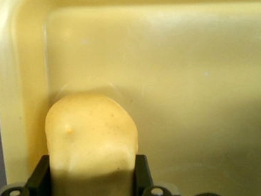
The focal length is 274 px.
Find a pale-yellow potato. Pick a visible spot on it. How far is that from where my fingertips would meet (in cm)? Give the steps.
Where the fingertips would meet: pixel (94, 181), depth: about 16.4 cm
Pale-yellow potato: pixel (91, 134), depth: about 14.4 cm
Forward = object depth - fingertip depth = 14.4 - 16.4 = -2.0 cm
Right of the fingertips: about 0.0 cm
Down from the fingertips: about -3.3 cm
Total distance = sqrt(forward^2 + right^2 + down^2) = sqrt((-2.0)^2 + 0.0^2 + (-3.3)^2) = 3.9 cm
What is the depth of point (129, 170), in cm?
14.3
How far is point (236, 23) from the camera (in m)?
0.184
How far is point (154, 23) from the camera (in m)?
0.182
